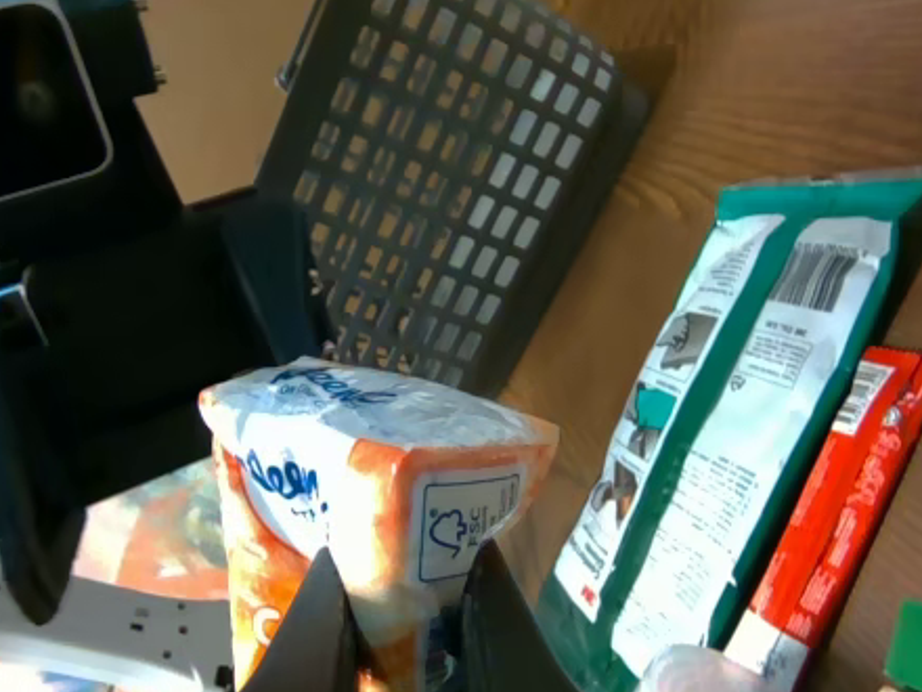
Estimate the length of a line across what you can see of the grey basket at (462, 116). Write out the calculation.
Physical size ≈ 26.7 cm
Edge pixels: (287, 103), (578, 248)
Size in pixels = sqrt((578 - 287)^2 + (248 - 103)^2) = 325 px
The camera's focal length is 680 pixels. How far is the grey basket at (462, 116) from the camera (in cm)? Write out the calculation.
Depth = focal length * physical size / size in pixels = 680 * 26.7 / 325 = 55.9 cm
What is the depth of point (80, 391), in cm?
18.3
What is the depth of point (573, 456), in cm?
47.7
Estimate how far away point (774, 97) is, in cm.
41.6
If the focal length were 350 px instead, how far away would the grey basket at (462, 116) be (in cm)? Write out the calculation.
Depth = focal length * physical size / size in pixels = 350 * 26.7 / 325 = 28.8 cm
